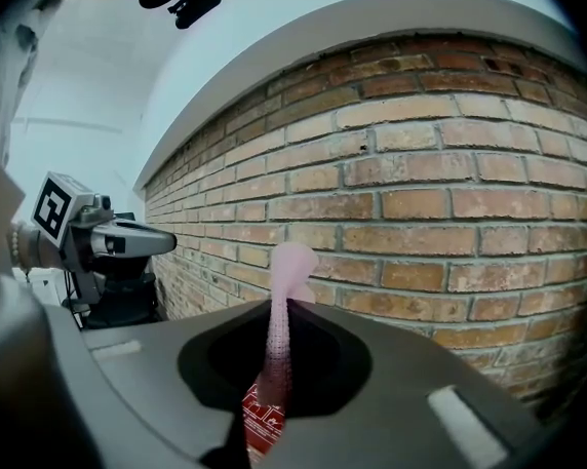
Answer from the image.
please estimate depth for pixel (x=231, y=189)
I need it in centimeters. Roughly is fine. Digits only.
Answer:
43
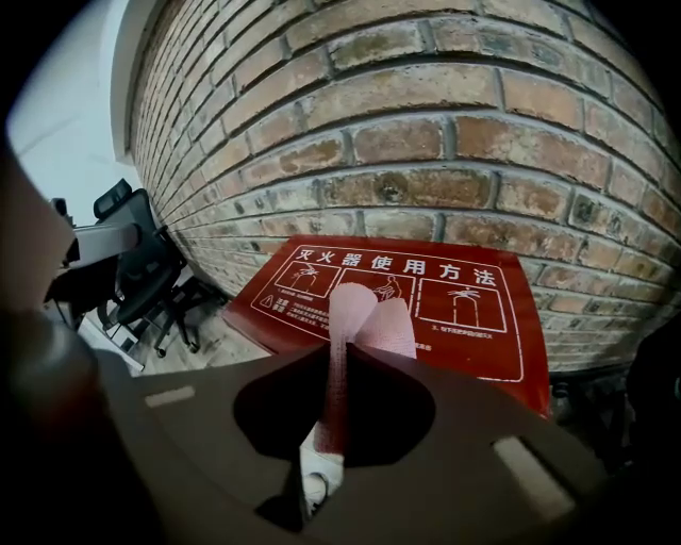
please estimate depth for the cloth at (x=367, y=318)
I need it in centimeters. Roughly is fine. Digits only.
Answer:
11
